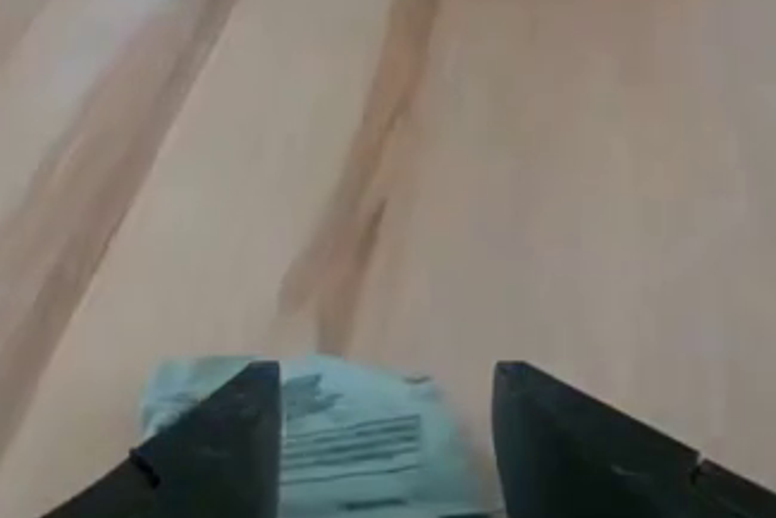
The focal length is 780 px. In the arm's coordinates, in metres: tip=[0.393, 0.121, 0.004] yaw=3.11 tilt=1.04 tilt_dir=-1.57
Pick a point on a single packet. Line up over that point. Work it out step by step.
Single packet: at (342, 452)
Going straight down, the gripper lands at: (383, 424)
Offset right in the picture ~ -0.006 m
Offset up in the picture ~ -0.004 m
Picture right, in the arm's axes = (cos(yaw), sin(yaw)) = (cos(3.11), sin(3.11)) = (-1.000, 0.032)
Picture up, in the arm's axes = (-sin(yaw), cos(yaw)) = (-0.032, -1.000)
Move = offset right * picture right + offset up * picture up = -0.006 * (-1.000, 0.032) + (-0.004) * (-0.032, -1.000) = (0.006, 0.004) m
Target = tip + move = (0.393, 0.121) + (0.006, 0.004) = (0.399, 0.125) m
Distance to move = sqrt(0.006**2 + 0.004**2) = 0.007 m
Lined up already (within 0.02 m)? 0.007 < 0.02, so yes
